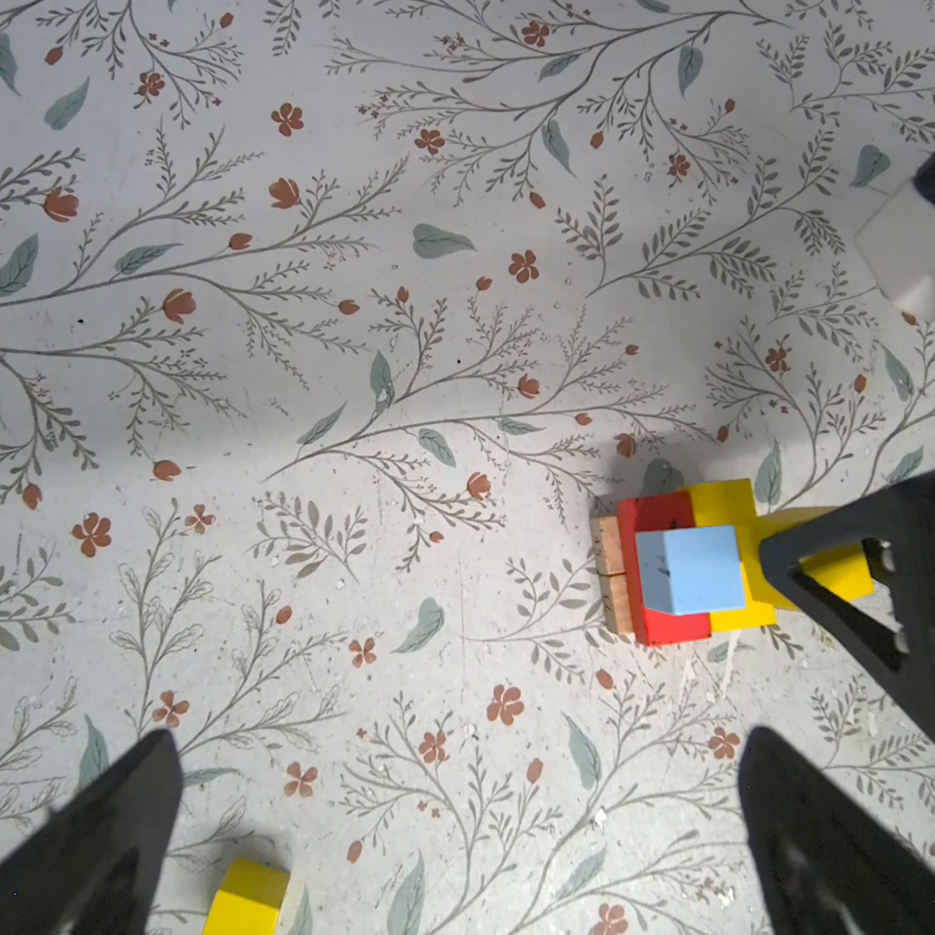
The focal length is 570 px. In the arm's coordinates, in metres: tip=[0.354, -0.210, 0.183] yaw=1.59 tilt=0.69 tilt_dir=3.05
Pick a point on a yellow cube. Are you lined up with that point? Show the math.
Yellow cube: pixel (247, 906)
Spot straight below the gripper: (417, 645)
Gap right in the image ≈ -0.064 m
Gap up in the image ≈ -0.084 m
Image right, in the arm's axes = (cos(yaw), sin(yaw)) = (cos(1.59), sin(1.59)) = (-0.019, 1.000)
Image up, in the arm's axes = (-sin(yaw), cos(yaw)) = (-1.000, -0.019)
Move = gap right × image right + gap up × image up = -0.064 × (-0.019, 1.000) + (-0.084) × (-1.000, -0.019) = (0.085, -0.062) m
Target = tip + move = (0.354, -0.210) + (0.085, -0.062) = (0.439, -0.272) m
Length of the move = √(0.085² + (-0.062)²) = 0.105 m
Lined up (within 0.02 m)? 0.105 ≥ 0.02, so no
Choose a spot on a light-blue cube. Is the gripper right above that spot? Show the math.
Light-blue cube: pixel (691, 575)
Spot straight below the gripper: (417, 645)
Gap right in the image ≈ 0.103 m
Gap up in the image ≈ 0.029 m
Image right, in the arm's axes = (cos(yaw), sin(yaw)) = (cos(1.59), sin(1.59)) = (-0.019, 1.000)
Image up, in the arm's axes = (-sin(yaw), cos(yaw)) = (-1.000, -0.019)
Move = gap right × image right + gap up × image up = 0.103 × (-0.019, 1.000) + 0.029 × (-1.000, -0.019) = (-0.031, 0.102) m
Target = tip + move = (0.354, -0.210) + (-0.031, 0.102) = (0.323, -0.108) m
Length of the move = √((-0.031)² + 0.102²) = 0.107 m
Lined up (within 0.02 m)? 0.107 ≥ 0.02, so no
